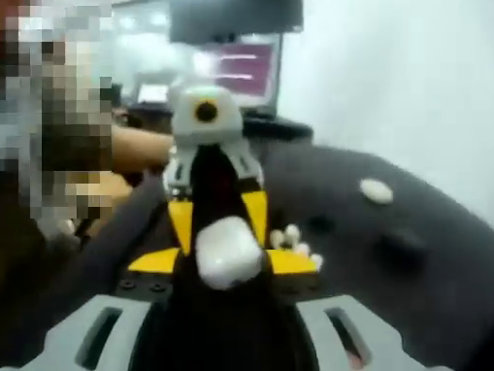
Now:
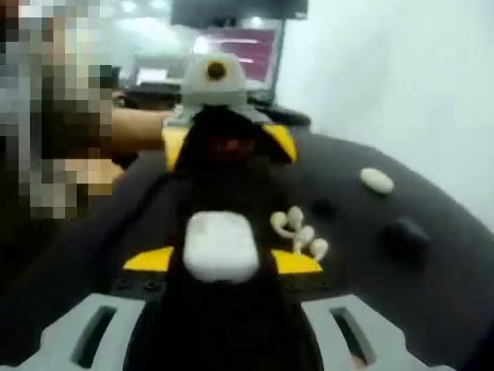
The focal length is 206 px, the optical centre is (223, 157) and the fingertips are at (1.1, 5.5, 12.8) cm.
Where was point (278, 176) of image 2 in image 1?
[277, 192]
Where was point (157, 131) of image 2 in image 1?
[160, 153]
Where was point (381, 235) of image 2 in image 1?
[378, 244]
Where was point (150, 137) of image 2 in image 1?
[154, 158]
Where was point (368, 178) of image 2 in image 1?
[367, 189]
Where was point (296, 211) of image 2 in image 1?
[292, 229]
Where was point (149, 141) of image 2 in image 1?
[153, 161]
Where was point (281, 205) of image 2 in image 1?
[279, 221]
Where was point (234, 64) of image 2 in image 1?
[225, 102]
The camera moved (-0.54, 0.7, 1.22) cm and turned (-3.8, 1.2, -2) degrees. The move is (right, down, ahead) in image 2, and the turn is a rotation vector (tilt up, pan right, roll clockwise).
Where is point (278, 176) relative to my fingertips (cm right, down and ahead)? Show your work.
In image 1: (277, 192)
Lens distortion: small
With the camera's turn undone = (277, 192) rotated by (3.8, -1.2, 2) degrees = (271, 180)
Disparity in x = 271 - 278 = -7 px, too small to triangulate
Estimated depth ~ 26.7 cm
Right of the camera = (x - centre x) * depth / focal length = (278 - 223) * 26.7 / 206 = 7.1 cm
Down from the camera = (y - centre y) * depth / focal length = (176 - 157) * 26.7 / 206 = 2.5 cm
From the fingertips = (right, down, depth) - fingertips = (7.1, 2.5, 26.7) - (1.1, 5.5, 12.8) = (6.0, -3.0, 13.9) cm
Would the fingertips close on that exact spot? no
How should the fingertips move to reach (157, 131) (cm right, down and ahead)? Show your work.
In image 1: (160, 153)
Lens distortion: small
With the camera's turn undone = (160, 153) rotated by (3.8, -1.2, 2) degrees = (155, 137)
Disparity in y = 137 - 131 = 6 px, too small to triangulate
Estimated depth ~ 29.6 cm
Right of the camera ~ -9.9 cm
Down from the camera ~ -3.9 cm
From the fingertips = (right, down, depth) - fingertips = (-9.9, -3.9, 29.6) - (1.1, 5.5, 12.8) = (-11.0, -9.4, 16.8) cm
Would the fingertips close on that exact spot? no
